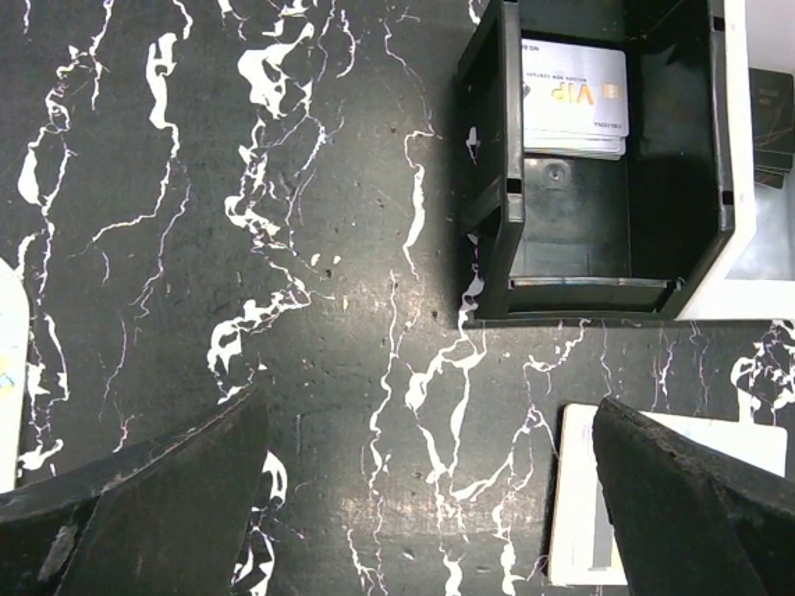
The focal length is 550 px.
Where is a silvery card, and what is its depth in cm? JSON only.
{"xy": [574, 96], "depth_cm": 32.3}
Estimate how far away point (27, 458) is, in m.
0.266
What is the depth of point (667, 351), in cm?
34.3
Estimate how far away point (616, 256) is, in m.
0.336
